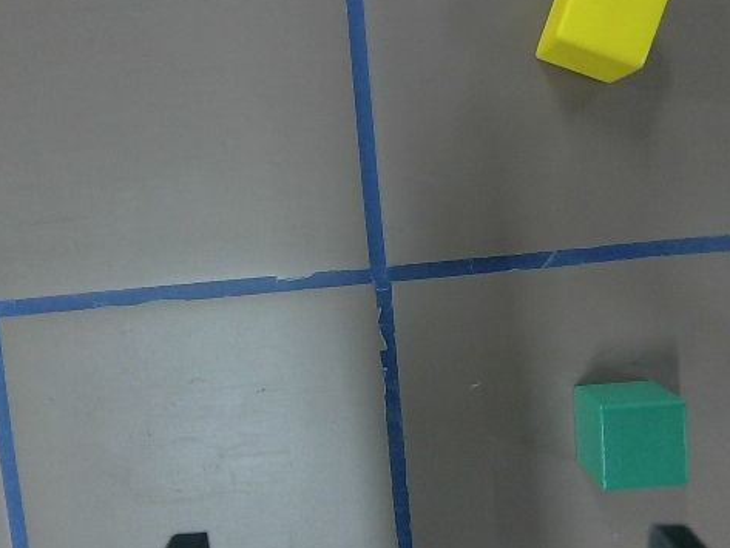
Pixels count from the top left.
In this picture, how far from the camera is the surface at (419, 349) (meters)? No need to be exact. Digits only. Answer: 0.44
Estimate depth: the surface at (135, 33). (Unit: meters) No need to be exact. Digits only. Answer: 0.42
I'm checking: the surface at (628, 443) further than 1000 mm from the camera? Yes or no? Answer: no
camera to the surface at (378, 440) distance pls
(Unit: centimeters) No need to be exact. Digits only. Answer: 44
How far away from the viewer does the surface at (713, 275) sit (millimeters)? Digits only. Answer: 437
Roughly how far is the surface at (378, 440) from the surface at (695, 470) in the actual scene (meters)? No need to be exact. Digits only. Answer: 0.20
